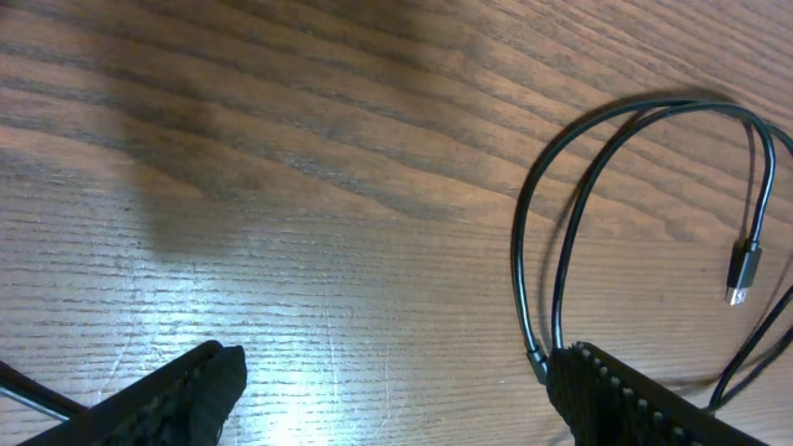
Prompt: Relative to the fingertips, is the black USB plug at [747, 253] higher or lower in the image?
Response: In the image, the black USB plug at [747, 253] appears higher than the fingertips.

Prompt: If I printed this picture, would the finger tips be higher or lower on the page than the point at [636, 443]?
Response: In the picture, the finger tips appear higher than the point at [636, 443].

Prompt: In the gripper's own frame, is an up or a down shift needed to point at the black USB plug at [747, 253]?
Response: Go down.

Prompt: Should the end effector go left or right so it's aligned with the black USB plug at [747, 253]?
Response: Right, I think.

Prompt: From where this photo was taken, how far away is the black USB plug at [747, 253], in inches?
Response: Estimated at 10.1 in.

